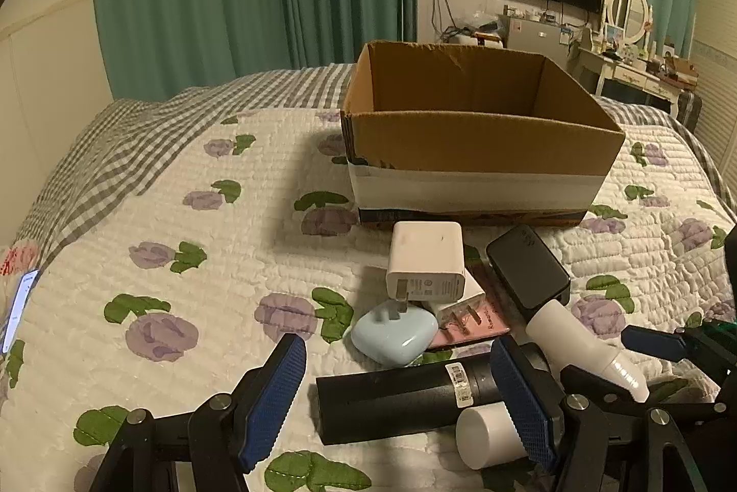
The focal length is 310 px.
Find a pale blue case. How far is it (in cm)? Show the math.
Position in the image: (393, 337)
Edges: (365, 314), (424, 350)
Size in the image = sqrt((424 - 365)^2 + (350 - 314)^2) = 69 px
Actual size: about 4.5 cm
Distance from the camera = focal length * actual size / size in the image = 310 * 4.5 / 69 = 20.2 cm
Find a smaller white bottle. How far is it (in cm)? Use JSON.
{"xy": [485, 435], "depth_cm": 13.3}
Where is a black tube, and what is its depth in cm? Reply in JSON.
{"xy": [403, 398], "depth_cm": 16.1}
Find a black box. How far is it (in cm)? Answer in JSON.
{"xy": [527, 271], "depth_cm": 21.4}
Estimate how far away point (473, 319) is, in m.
0.217
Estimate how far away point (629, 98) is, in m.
1.635
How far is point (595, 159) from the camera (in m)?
0.202
